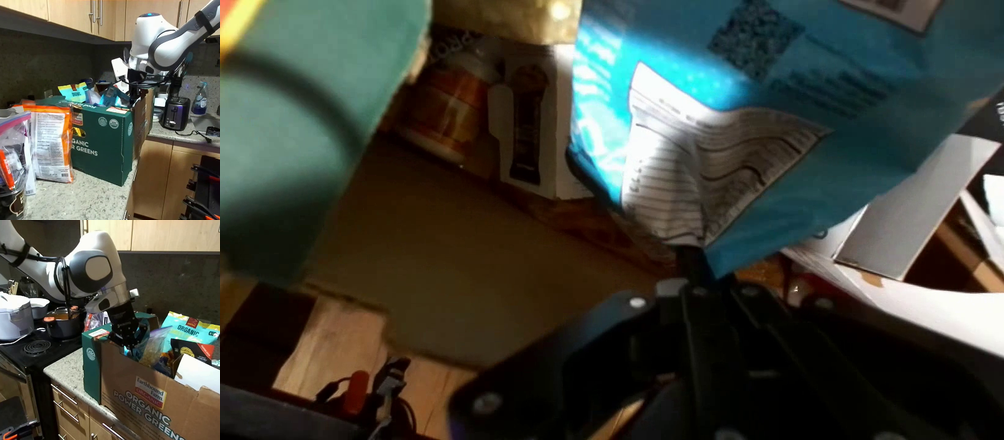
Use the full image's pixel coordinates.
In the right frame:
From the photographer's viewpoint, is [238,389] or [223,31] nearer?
[223,31]

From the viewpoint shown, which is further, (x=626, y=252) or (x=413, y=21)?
(x=626, y=252)

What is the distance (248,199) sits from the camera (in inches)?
3.82

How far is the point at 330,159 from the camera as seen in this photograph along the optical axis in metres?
0.102

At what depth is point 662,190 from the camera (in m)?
0.151

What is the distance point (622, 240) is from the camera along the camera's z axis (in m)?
0.342

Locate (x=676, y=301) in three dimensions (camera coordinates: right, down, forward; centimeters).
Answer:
(1.7, 2.3, 12.5)

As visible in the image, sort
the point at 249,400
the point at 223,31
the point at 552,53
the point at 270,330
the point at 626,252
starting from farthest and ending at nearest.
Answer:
1. the point at 270,330
2. the point at 249,400
3. the point at 626,252
4. the point at 552,53
5. the point at 223,31

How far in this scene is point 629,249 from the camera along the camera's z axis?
13.62 inches

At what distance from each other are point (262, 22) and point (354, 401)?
47.4cm

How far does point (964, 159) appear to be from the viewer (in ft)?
0.718

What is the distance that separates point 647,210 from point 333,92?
0.314 feet

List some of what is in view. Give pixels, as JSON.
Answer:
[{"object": "blue snack pack", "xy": [759, 134]}]

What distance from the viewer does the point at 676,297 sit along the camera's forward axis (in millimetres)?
127

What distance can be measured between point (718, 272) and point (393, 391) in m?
0.485

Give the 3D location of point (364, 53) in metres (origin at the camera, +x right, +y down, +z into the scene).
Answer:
(-0.055, -0.037, 0.099)

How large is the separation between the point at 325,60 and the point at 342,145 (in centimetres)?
1.8

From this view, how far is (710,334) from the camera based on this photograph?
0.099 m
